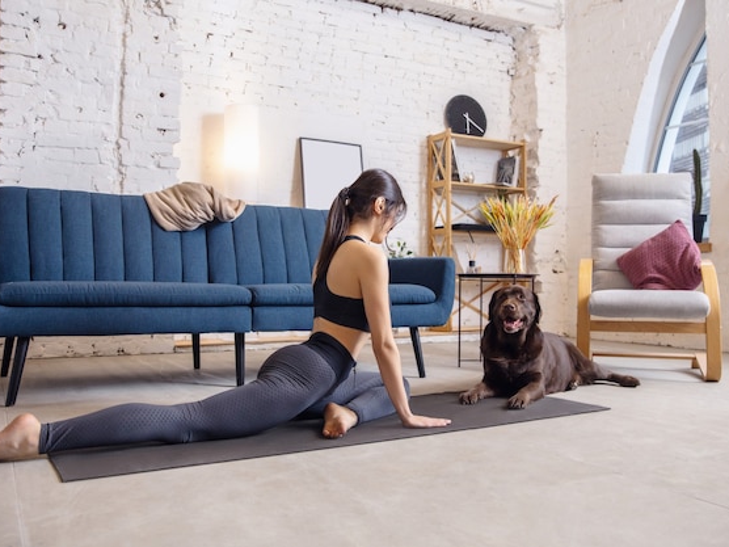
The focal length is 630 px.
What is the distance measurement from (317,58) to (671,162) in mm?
3254

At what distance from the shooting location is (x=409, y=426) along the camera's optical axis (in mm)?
1980

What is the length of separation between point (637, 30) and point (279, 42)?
10.2 feet

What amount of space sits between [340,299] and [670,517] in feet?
3.32

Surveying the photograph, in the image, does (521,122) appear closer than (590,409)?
No

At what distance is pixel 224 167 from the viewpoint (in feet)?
15.3

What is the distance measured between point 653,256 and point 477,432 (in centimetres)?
221

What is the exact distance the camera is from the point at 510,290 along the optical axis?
2.54m

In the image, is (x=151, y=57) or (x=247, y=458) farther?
(x=151, y=57)

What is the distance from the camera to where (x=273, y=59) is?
5.11 m

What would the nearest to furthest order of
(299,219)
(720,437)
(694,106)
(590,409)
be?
(720,437) → (590,409) → (299,219) → (694,106)

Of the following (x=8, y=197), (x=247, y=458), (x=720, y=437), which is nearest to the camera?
(x=247, y=458)

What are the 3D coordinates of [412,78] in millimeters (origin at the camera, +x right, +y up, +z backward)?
(434, 1775, -5737)

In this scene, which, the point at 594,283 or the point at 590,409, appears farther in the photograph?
the point at 594,283

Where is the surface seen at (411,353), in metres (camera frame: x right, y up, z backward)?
(0.33, -0.56, -4.44)

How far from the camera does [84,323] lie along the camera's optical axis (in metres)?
2.54

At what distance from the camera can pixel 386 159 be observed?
554 cm

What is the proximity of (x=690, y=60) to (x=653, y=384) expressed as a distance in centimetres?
371

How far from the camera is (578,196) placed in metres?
6.04

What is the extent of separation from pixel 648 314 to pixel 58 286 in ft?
9.00

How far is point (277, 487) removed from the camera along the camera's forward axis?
1.40 metres

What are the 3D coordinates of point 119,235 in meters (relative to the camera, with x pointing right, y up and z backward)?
(-1.28, 0.20, -3.28)

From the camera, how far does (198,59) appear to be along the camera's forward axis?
4.82 metres
